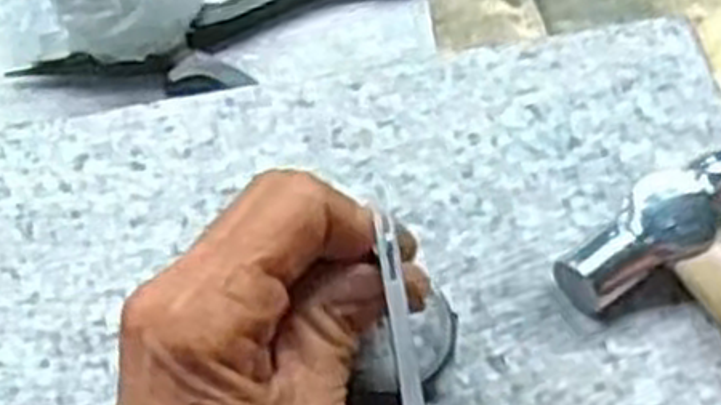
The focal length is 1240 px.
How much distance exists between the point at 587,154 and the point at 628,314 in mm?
52

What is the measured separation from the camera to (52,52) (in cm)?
45.5

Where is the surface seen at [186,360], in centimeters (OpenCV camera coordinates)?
(-3.7, 3.4, 26.4)

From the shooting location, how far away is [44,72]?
1.532 feet

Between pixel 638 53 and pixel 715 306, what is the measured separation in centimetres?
9.0

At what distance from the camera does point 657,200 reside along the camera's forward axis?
35.1 cm

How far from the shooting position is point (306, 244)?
0.911ft

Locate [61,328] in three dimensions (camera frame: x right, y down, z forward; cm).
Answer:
(-8.3, 3.5, 33.9)

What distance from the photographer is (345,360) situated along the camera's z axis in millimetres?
292

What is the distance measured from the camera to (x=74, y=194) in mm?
360

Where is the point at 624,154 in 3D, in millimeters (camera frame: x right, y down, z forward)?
(77, -14, 382)

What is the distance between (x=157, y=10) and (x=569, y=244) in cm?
17.9

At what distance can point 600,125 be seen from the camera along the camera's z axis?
385mm

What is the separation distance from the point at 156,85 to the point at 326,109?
0.363 feet

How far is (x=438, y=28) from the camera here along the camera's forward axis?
0.494m

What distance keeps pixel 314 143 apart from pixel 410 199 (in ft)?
0.110

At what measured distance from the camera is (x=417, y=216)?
36.6 cm
